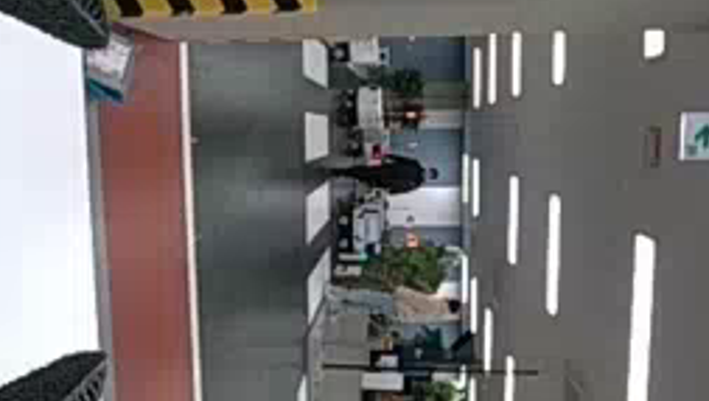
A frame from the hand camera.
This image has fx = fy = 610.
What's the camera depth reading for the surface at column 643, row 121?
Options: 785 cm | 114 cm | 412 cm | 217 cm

412 cm

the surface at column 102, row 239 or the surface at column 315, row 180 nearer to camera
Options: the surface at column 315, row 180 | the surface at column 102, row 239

the surface at column 102, row 239

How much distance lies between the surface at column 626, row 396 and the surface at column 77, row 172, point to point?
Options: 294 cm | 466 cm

466 cm

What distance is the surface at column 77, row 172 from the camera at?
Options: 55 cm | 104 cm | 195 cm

55 cm

